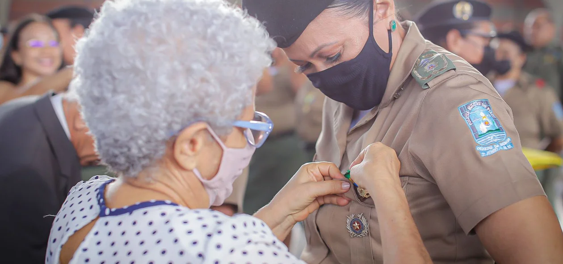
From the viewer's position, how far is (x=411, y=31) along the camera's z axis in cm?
168

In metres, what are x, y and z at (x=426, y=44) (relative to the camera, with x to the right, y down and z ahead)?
(0.54, -0.32, 1.66)

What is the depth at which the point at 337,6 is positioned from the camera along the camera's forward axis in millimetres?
1520

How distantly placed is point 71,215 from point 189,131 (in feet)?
1.37

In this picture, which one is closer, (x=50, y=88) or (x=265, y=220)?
(x=265, y=220)

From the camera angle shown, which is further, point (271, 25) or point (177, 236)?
point (271, 25)

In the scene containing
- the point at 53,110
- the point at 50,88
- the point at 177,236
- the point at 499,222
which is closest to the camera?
the point at 177,236

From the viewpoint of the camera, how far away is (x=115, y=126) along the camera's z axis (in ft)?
3.68

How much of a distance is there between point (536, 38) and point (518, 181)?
23.0 ft

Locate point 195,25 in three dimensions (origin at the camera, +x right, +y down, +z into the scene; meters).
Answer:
(-0.21, -0.26, 1.10)

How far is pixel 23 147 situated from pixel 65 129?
210 mm

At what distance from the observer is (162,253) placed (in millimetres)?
1017

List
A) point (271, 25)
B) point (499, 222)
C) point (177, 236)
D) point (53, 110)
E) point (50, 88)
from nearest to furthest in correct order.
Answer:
point (177, 236) < point (499, 222) < point (271, 25) < point (53, 110) < point (50, 88)

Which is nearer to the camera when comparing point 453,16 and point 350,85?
point 350,85

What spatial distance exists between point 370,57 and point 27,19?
3651mm

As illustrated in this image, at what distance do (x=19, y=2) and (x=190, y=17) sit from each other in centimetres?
1356

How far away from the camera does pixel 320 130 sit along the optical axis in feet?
15.6

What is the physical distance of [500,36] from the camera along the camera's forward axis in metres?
5.45

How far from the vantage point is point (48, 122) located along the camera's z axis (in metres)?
2.20

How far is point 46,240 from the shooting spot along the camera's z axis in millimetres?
2152

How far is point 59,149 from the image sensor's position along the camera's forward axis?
2.22 metres

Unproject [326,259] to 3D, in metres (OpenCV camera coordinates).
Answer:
(0.17, 0.49, 1.71)

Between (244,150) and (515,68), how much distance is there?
4.73m
